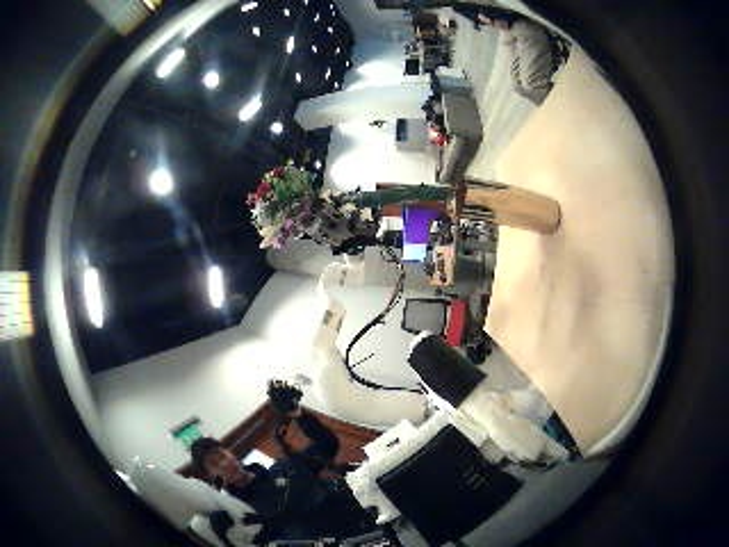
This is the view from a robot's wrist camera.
(1) Point (281, 333) — depth?
Solution: 208 cm
(2) Along the viewing direction, how far away is point (244, 347)?
Solution: 182 cm
(3) What is the depth value of point (397, 131)?
Solution: 312 cm
(4) Looking at this photo, what's the depth of point (235, 402)?
Solution: 110 cm
(5) With point (383, 374) as zero, what's the depth of point (415, 274)?
Solution: 84 cm
(6) Tell me the distance from the camera to point (347, 174).
Solution: 383 cm
